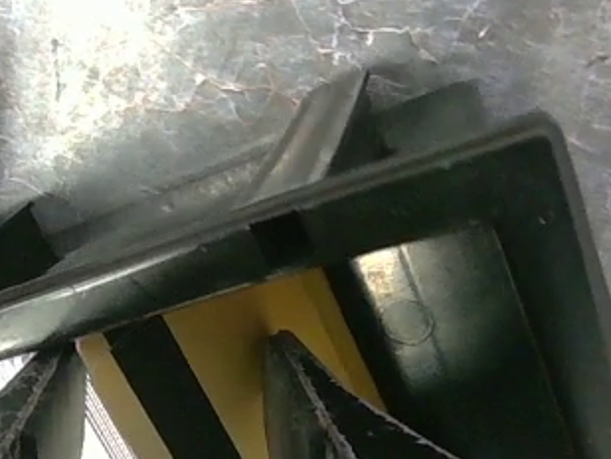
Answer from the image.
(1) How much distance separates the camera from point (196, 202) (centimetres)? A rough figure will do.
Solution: 18 centimetres.
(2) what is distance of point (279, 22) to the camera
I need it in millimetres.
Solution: 170 millimetres.
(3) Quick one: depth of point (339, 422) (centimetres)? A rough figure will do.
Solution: 10 centimetres.
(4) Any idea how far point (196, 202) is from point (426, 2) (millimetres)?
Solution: 67 millimetres.
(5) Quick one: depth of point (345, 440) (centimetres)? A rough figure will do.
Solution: 9 centimetres.
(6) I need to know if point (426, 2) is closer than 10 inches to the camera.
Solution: Yep.
